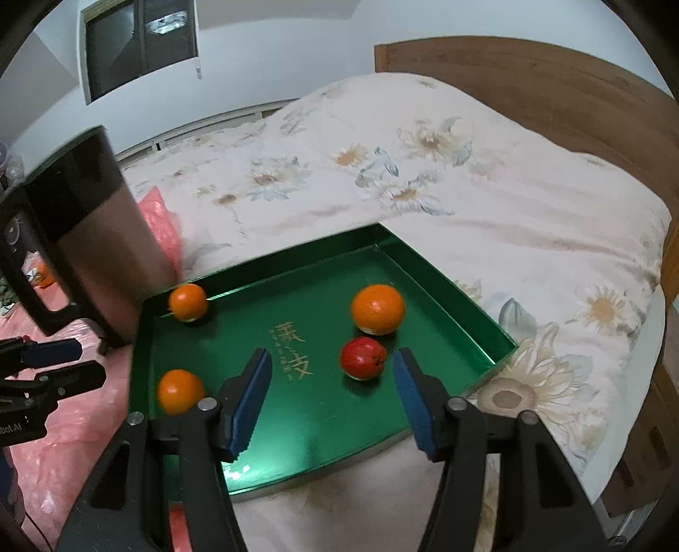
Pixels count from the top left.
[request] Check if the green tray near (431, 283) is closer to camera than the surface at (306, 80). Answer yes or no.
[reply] yes
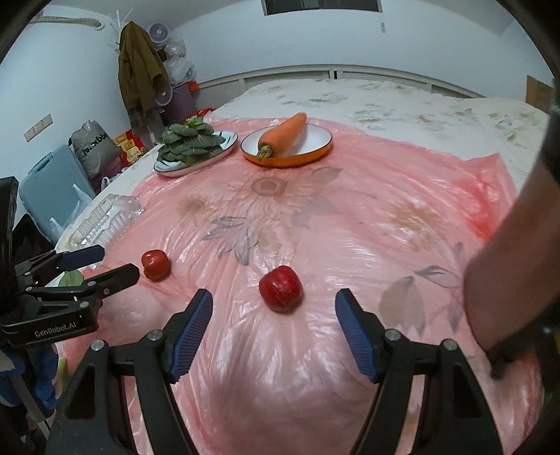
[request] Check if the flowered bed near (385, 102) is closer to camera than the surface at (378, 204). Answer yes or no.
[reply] no
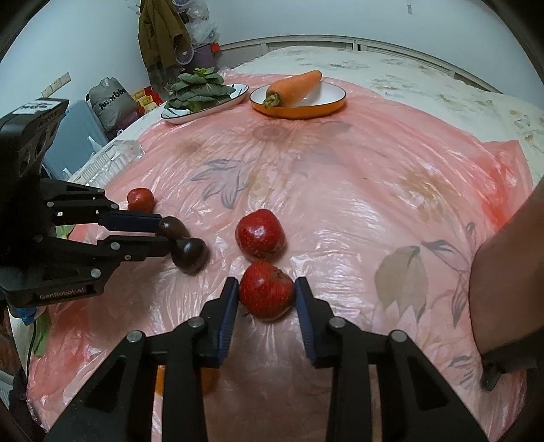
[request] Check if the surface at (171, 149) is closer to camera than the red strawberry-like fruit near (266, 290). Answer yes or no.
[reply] no
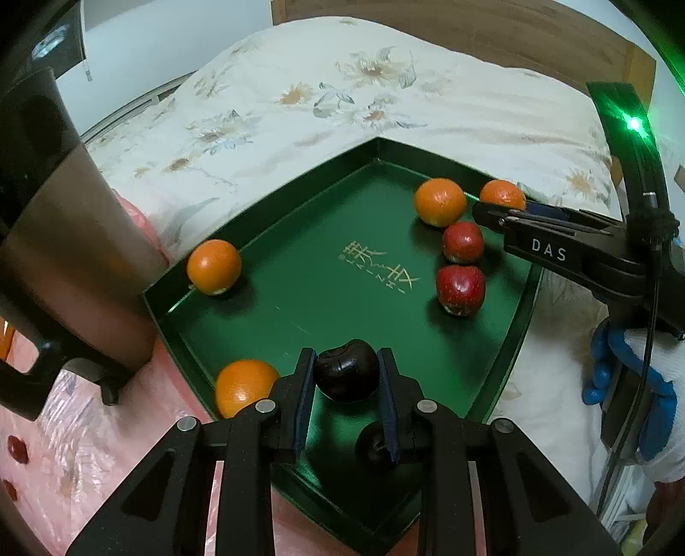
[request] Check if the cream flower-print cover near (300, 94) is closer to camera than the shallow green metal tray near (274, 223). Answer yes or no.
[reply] no
